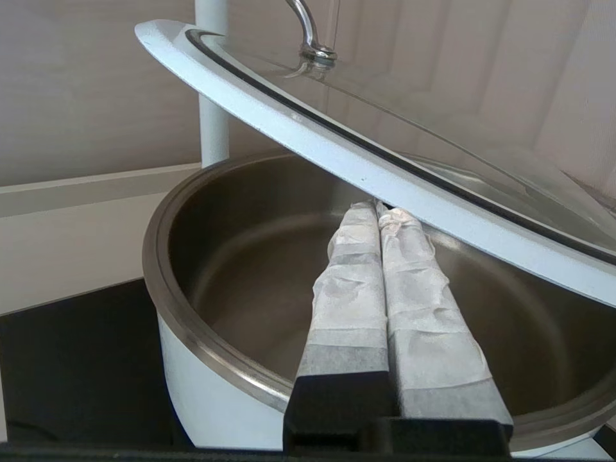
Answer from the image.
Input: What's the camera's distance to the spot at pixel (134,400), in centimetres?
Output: 29.2 cm or so.
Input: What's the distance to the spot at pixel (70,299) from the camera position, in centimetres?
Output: 37.0 cm.
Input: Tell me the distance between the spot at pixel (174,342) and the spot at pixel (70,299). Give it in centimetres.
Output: Estimated: 21.0 cm.
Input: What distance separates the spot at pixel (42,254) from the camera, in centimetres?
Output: Roughly 42.3 cm.
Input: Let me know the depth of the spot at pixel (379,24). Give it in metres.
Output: About 0.586 m.
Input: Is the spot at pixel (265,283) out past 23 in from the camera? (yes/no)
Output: no
